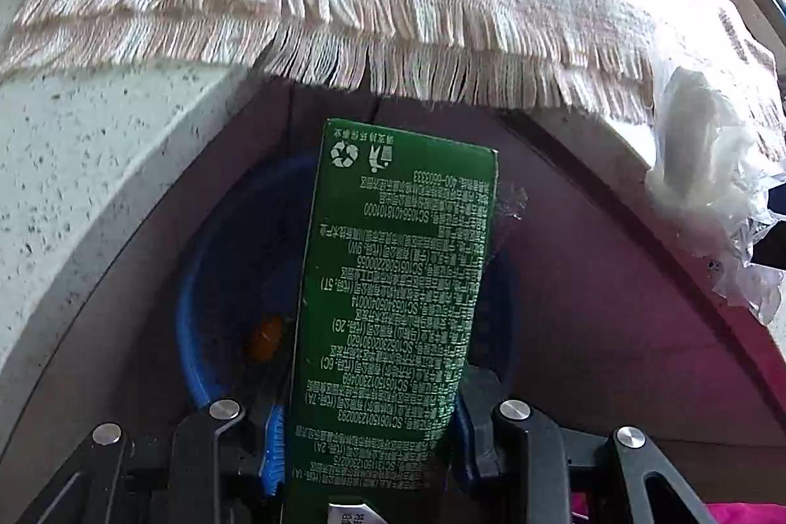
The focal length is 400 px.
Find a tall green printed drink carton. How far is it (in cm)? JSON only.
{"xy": [398, 317], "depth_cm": 8.1}
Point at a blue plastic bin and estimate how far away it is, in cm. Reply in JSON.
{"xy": [210, 343], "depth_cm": 28.4}
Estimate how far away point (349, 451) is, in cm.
8.0
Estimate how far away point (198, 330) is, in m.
0.259
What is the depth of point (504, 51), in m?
0.157
